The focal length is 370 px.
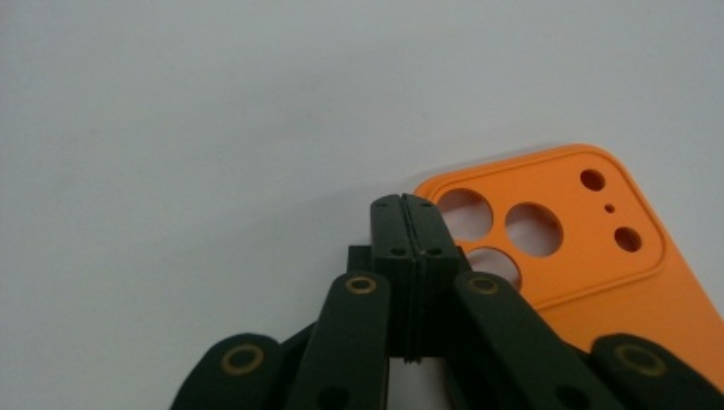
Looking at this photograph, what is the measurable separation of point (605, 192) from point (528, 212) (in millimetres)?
25

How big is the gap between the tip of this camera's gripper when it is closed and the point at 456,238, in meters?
0.020

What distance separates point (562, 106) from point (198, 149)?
0.452ft

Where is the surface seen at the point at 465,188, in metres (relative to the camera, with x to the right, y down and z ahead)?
(0.034, -0.005, 0.123)

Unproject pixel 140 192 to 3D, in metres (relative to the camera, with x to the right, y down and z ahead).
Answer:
(-0.075, -0.004, 0.125)

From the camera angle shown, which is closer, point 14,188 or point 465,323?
point 465,323

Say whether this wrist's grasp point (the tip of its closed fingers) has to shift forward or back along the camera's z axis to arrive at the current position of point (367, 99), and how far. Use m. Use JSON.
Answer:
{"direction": "forward", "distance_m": 0.029}

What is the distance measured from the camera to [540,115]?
5.56 inches

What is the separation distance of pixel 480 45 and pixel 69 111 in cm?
16.3

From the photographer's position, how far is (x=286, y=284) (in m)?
0.114

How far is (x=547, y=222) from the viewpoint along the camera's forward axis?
125mm

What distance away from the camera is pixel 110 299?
0.362 feet

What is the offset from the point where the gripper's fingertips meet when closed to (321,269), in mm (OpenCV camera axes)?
(-22, 12, 2)

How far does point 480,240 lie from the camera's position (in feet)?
0.356

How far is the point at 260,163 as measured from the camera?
130 mm

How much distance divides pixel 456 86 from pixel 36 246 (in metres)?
0.156

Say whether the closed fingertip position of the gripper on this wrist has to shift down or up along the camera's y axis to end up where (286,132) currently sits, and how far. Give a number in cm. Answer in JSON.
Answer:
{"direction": "up", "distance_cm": 3.4}

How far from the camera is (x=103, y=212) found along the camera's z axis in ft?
0.399

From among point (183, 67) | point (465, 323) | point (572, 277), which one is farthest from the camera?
point (183, 67)

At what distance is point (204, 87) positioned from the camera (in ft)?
0.469

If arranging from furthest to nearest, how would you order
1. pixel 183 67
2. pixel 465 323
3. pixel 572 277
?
pixel 183 67
pixel 572 277
pixel 465 323

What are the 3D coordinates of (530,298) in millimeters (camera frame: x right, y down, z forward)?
(45, 25, 98)

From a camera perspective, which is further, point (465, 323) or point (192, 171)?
point (192, 171)

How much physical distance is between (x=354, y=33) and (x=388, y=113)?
0.043 m

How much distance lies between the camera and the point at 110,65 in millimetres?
146

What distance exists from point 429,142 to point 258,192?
6.3 cm
